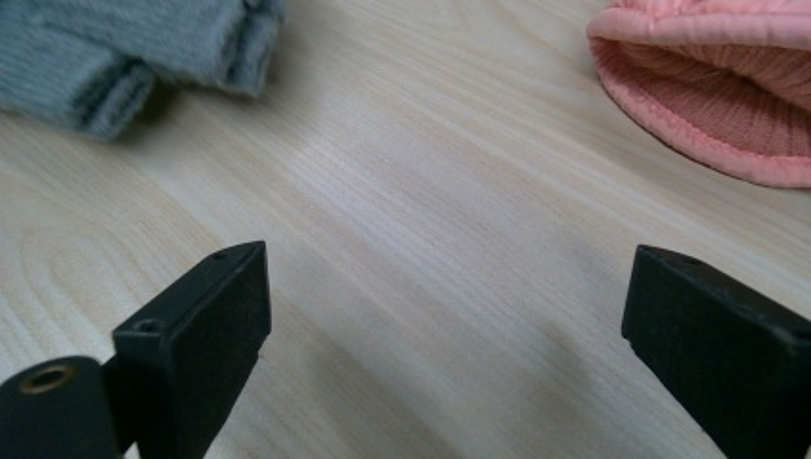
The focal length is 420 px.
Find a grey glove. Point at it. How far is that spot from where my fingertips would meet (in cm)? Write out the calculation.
Where the fingertips would meet: at (437, 261), depth ~ 11.2 cm
Grey glove: at (75, 85), depth ~ 12.6 cm
Ahead = object depth - fingertip depth = 12.6 - 11.2 = 1.4 cm
Right of the fingertips ~ -11.0 cm
Down from the fingertips ~ -5.3 cm
Distance = sqrt(ahead**2 + right**2 + down**2) = sqrt(1.4**2 + (-11.0)**2 + (-5.3)**2) = 12.3 cm
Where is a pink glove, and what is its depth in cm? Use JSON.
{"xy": [702, 62], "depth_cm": 13.2}
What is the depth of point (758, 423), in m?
0.060
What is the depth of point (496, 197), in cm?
13.5
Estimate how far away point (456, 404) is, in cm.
10.8
